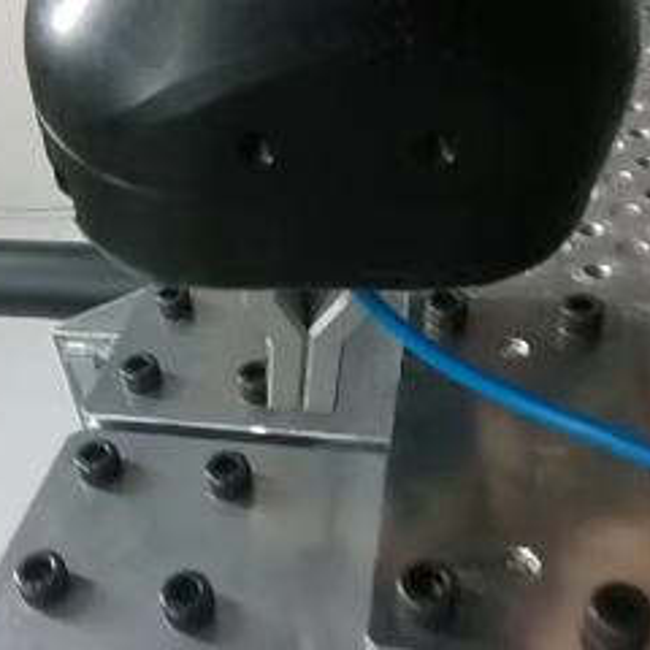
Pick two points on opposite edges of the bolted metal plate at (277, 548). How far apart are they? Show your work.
Real size ≈ 7.3 cm
Edges: (14, 540), (375, 540)
Apparent size = 375 − 14 = 361 px
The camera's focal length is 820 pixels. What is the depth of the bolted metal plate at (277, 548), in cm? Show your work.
Depth = focal length × real size ÷ apparent size = 820 × 7.3 ÷ 361 = 16.6 cm
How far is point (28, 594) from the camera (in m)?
0.154
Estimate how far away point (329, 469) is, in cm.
17.5
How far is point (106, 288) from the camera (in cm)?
30.0
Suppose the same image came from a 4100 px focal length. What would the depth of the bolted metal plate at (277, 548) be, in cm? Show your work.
Depth = focal length × real size ÷ apparent size = 4100 × 7.3 ÷ 361 = 82.9 cm
